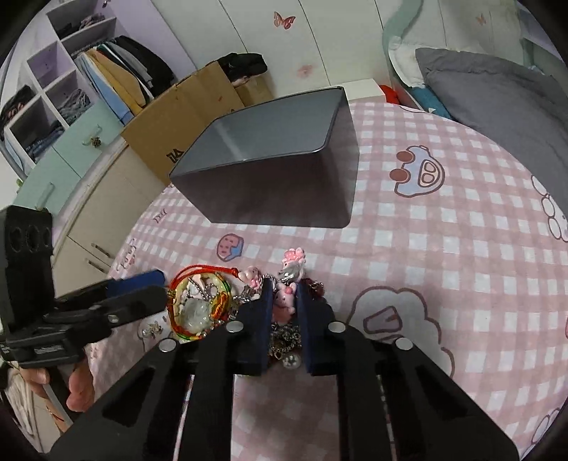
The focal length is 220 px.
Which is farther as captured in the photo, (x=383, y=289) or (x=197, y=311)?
(x=197, y=311)

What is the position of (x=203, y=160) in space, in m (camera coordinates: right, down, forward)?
(-0.059, -0.053, 0.151)

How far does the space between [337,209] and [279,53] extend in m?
1.282

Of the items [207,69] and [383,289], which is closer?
[383,289]

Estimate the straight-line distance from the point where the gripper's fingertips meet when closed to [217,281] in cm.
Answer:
5.7

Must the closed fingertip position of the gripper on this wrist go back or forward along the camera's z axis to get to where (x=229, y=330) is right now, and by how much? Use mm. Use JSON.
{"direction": "back", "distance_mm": 54}

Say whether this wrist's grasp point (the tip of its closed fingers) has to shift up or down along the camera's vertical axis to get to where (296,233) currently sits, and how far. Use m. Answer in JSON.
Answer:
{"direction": "up", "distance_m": 0.035}

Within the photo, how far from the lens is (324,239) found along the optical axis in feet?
0.502

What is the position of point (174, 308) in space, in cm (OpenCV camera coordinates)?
(-9.0, 6.4, 15.9)

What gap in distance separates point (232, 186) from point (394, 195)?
0.119 m

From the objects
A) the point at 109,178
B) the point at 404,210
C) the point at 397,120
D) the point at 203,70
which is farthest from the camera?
the point at 109,178

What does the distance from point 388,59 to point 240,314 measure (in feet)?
4.435

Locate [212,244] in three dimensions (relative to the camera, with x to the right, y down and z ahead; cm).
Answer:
(-6.5, 1.2, 19.5)

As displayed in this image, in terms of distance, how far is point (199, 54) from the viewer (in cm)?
94.4

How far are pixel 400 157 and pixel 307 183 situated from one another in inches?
4.20

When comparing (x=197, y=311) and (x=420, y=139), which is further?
(x=420, y=139)

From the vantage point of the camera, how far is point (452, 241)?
0.112 meters

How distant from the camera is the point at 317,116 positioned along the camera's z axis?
126 mm

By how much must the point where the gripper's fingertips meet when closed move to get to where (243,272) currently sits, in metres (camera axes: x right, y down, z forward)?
(-0.028, -0.008, 0.019)

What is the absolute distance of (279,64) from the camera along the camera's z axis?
1006 mm

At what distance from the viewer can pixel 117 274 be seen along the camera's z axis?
245 millimetres

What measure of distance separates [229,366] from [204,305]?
0.094 meters

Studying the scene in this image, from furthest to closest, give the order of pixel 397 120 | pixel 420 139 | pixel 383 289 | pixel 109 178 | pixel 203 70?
pixel 109 178 → pixel 203 70 → pixel 397 120 → pixel 420 139 → pixel 383 289

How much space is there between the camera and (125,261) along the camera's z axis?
251 millimetres

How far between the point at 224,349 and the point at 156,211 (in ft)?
0.931

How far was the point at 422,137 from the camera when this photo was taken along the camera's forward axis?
0.170 m

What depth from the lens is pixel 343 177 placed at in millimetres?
132
